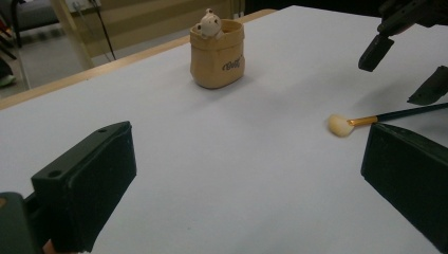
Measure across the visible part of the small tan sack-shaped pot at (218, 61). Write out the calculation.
Real size ≈ 7.3 cm
Edge pixels: (191, 53), (242, 53)
Size in pixels = 242 - 191 = 51 px
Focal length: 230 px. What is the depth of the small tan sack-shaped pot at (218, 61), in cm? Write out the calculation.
Depth = focal length * real size / size in pixels = 230 * 7.3 / 51 = 32.9 cm
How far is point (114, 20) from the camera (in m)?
1.42
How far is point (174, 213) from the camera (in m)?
0.20
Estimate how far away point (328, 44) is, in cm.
43.6
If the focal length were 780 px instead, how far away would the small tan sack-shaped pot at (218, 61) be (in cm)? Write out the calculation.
Depth = focal length * real size / size in pixels = 780 * 7.3 / 51 = 111.6 cm
